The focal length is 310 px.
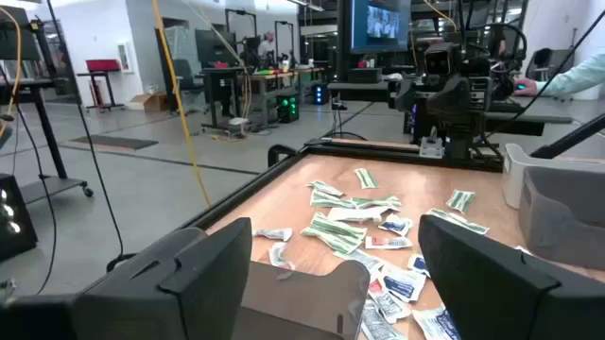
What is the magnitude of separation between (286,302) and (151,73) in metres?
5.731

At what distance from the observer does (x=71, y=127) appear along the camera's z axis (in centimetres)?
449.5

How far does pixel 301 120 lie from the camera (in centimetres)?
514.2

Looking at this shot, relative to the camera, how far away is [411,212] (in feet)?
1.637

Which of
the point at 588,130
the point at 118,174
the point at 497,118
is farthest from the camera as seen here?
the point at 118,174

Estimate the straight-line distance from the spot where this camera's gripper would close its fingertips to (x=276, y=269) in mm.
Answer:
275

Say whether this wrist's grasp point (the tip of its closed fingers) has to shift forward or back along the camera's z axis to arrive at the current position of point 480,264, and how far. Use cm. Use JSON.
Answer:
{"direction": "back", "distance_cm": 3.5}

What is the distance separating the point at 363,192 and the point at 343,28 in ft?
2.427

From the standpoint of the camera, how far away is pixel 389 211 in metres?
0.505

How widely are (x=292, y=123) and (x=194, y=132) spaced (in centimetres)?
153.1

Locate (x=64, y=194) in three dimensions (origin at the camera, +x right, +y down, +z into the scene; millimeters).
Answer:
(-2078, 181, 2617)

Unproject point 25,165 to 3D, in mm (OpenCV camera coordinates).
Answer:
(-2832, -75, 3061)

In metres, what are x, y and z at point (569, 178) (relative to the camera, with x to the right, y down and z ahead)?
(0.385, 0.009, 0.441)

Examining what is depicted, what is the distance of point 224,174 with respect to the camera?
116.82 inches

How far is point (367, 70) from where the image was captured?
1162mm

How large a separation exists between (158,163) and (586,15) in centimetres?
582.5

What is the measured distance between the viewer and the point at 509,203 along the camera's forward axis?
0.508m

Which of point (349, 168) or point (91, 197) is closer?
point (349, 168)

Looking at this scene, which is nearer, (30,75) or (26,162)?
(30,75)

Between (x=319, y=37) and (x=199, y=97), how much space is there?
2139mm

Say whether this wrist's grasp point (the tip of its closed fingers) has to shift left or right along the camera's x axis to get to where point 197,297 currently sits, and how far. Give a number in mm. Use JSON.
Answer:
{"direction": "left", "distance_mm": 34}

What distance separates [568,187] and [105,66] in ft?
19.972

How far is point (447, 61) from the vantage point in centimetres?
53.4

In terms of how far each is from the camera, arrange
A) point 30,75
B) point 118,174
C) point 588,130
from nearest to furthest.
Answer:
point 588,130
point 30,75
point 118,174

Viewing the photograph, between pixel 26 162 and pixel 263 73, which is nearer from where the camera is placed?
pixel 26 162

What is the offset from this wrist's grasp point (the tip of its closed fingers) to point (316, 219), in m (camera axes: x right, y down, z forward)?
(0.007, 0.052, 0.362)

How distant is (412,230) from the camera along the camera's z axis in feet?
1.454
